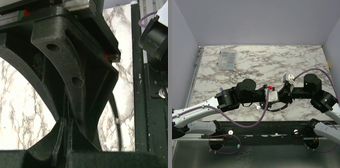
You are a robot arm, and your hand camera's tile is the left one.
For the next grasp on the black base rail at (157, 137), shift left or shift right?
Answer:
right
Give me the depth of the black base rail at (157, 137). [cm]
Answer:
~39.2 centimeters
